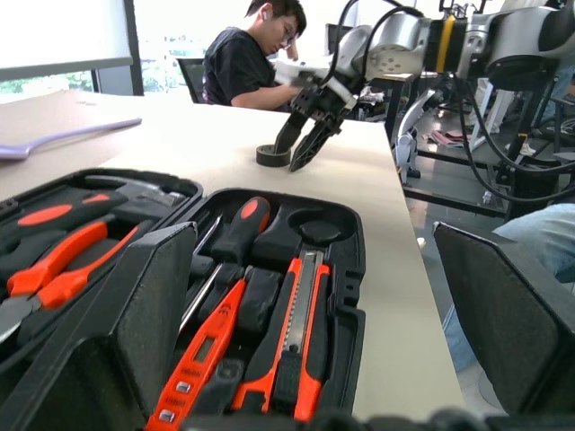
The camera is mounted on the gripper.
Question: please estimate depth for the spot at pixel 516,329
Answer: about 6.7 centimeters

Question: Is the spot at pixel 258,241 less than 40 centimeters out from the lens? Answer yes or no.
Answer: yes

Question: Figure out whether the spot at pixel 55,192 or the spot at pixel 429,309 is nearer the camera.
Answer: the spot at pixel 429,309

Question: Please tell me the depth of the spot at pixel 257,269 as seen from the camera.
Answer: about 24.2 centimeters

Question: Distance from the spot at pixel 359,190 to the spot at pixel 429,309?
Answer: about 19.8 centimeters

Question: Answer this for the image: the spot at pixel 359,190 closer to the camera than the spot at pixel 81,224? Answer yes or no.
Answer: no

